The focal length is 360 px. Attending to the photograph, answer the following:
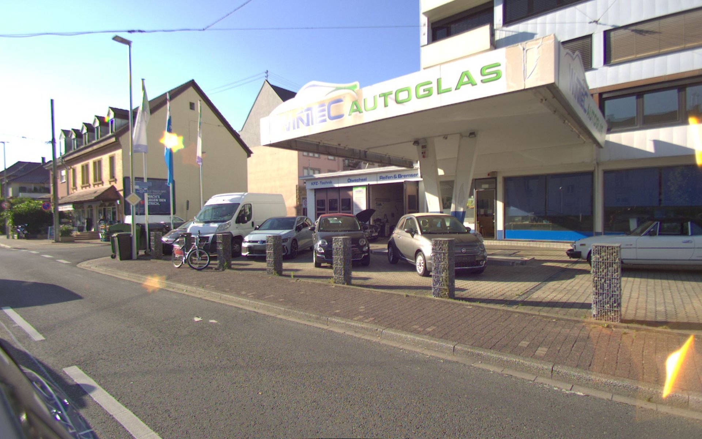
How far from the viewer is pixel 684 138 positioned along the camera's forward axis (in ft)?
39.5

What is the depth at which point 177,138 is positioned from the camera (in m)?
30.6

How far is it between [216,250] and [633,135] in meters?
15.2

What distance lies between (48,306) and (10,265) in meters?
10.5

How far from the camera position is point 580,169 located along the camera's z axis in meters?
14.5

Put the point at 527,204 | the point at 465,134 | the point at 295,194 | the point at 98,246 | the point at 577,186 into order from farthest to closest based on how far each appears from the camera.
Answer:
the point at 295,194
the point at 98,246
the point at 527,204
the point at 577,186
the point at 465,134

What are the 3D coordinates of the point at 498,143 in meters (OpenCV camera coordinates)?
(5.78, -2.71, 13.73)

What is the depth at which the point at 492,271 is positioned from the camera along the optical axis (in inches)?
370

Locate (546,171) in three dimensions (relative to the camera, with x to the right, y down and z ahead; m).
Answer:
(8.41, -1.92, 15.27)

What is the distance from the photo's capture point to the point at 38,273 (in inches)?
459

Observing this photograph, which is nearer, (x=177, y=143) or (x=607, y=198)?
(x=607, y=198)

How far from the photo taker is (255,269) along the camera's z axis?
1078cm

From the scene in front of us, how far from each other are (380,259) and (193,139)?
2576 centimetres

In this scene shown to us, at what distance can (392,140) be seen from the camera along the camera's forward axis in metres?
12.6

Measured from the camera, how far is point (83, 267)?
13373mm

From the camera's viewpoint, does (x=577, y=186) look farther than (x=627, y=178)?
Yes

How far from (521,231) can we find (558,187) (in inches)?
89.2

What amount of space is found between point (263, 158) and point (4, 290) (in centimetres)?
3733

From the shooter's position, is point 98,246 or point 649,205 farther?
point 98,246

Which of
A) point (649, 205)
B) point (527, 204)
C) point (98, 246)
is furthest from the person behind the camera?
point (98, 246)

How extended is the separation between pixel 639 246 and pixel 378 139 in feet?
25.2

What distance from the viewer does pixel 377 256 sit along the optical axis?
500 inches

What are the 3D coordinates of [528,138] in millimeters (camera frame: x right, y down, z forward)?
(6397, -2703, 12769)
